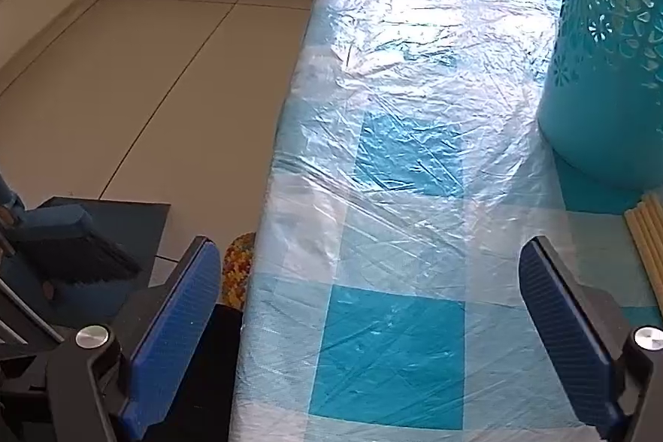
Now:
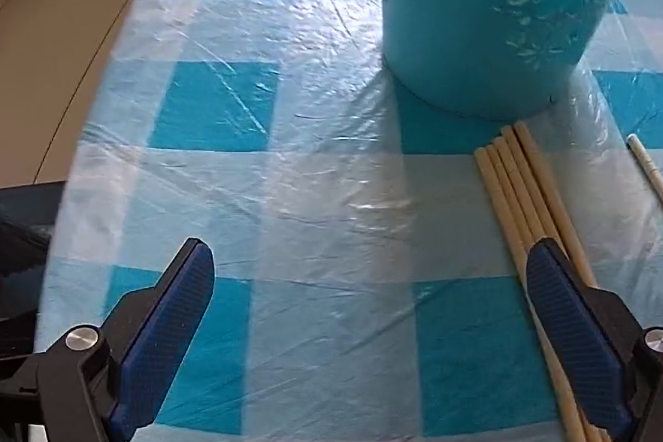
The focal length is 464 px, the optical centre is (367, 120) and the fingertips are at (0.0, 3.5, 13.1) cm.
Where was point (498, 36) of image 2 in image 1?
[651, 124]
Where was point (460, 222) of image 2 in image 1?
[615, 265]
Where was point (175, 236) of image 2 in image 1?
[392, 263]
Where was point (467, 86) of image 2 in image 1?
[613, 160]
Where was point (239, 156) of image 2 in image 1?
[438, 200]
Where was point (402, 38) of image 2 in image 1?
[570, 117]
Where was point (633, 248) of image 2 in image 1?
out of view
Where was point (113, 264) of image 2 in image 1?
[332, 283]
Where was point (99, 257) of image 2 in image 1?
[316, 277]
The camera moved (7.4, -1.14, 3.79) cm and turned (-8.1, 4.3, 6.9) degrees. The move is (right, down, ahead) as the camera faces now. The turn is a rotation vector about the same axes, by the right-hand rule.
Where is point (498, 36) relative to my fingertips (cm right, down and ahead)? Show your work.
Same point in image 1: (651, 124)
Lens distortion: too large to triangulate
Depth: about 16.7 cm
Right of the camera: about 4.9 cm
Down from the camera: about -3.2 cm
From the fingertips = (right, down, depth) - fingertips = (4.9, -3.2, 16.7) - (0.0, 3.5, 13.1) = (4.9, -6.7, 3.6) cm
Between the fingers? no
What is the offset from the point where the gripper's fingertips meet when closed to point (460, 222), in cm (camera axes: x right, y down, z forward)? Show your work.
Same point in image 1: (615, 265)
Lens distortion: too large to triangulate
Depth: about 17.2 cm
Right of the camera: about 3.6 cm
Down from the camera: about 3.9 cm
From the fingertips = (right, down, depth) - fingertips = (3.6, 3.9, 17.2) - (0.0, 3.5, 13.1) = (3.6, 0.4, 4.1) cm
Between the fingers? no
